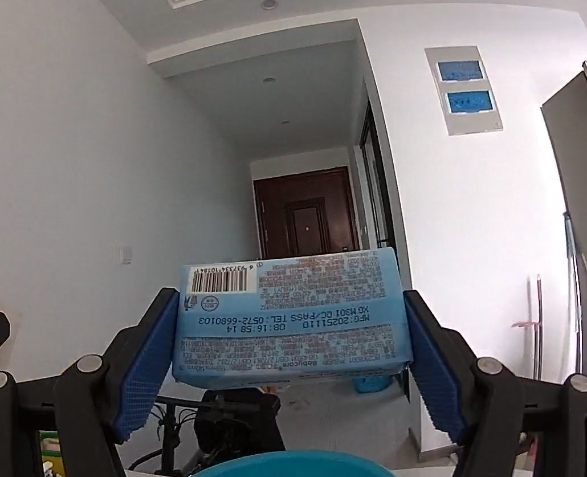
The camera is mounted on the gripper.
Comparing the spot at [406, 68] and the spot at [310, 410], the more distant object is the spot at [310, 410].
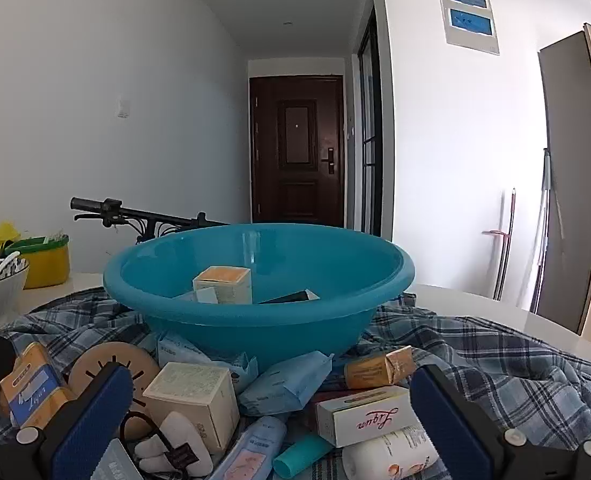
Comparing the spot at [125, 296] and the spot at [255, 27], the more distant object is the spot at [255, 27].
